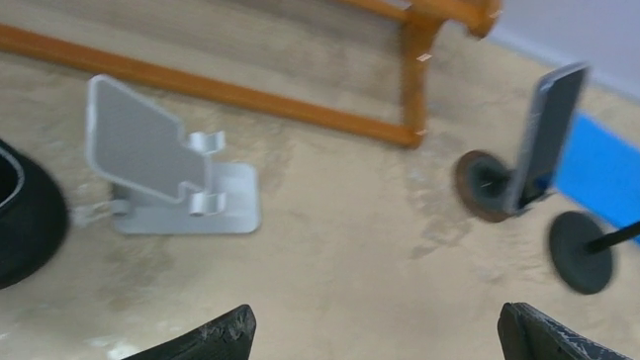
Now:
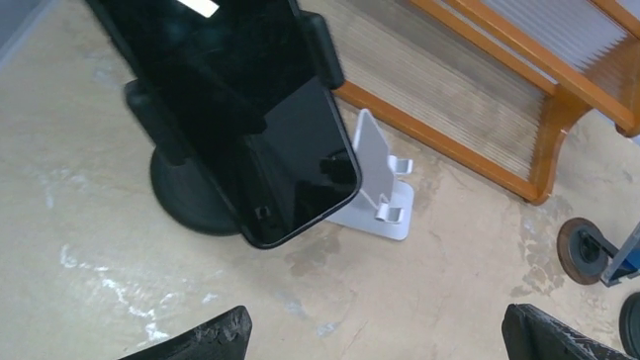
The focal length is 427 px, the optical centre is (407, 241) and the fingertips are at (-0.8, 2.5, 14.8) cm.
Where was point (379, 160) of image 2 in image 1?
[162, 141]
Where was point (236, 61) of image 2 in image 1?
out of view
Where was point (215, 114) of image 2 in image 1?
out of view
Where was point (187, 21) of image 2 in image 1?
out of view
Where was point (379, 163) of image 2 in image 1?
[161, 144]
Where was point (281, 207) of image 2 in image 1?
out of view
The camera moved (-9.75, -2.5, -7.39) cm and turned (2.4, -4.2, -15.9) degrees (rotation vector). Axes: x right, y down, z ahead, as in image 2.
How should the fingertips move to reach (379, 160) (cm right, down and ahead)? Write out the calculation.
Same point in image 1: (162, 141)
Lens distortion: small
Without the rotation = (162, 141) rotated by (-2.4, 4.2, 15.9) degrees = (236, 107)
Disparity in x = 236 - 379 = -143 px
Pixels from centre = 236 - 407 = -171 px
Depth = (focal length * move right - pixels from centre * move ahead) / disparity = (427 * (-9.75) - (-171) * (-7.39)) / (-143) = (-4163.25 - 1263.69) / (-143) = -5426.94 / (-143) = 38.0 cm
Right of the camera = (x - centre x) * depth / focal length = (379 - 407) * 38.0 / 427 = -2.5 cm
Down from the camera = (y - centre y) * depth / focal length = (160 - 241) * 38.0 / 427 = -7.2 cm
Offset = (right, down, depth) - fingertips = (-2.5, -7.2, 38.0) - (-0.8, 2.5, 14.8) = (-1.7, -9.7, 23.2) cm
Between the fingers? no
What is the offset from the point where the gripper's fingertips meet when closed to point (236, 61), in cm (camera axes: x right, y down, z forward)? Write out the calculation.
Same point in image 1: out of view, so can't triangulate
Depth by eye ~ 18.2 cm
Right of the camera = (x - centre x) * depth / focal length = (236 - 407) * 18.2 / 427 = -7.3 cm
Down from the camera = (y - centre y) * depth / focal length = (61 - 241) * 18.2 / 427 = -7.7 cm
Offset = (right, down, depth) - fingertips = (-7.3, -7.7, 18.2) - (-0.8, 2.5, 14.8) = (-6.5, -10.2, 3.4) cm
Between the fingers? no
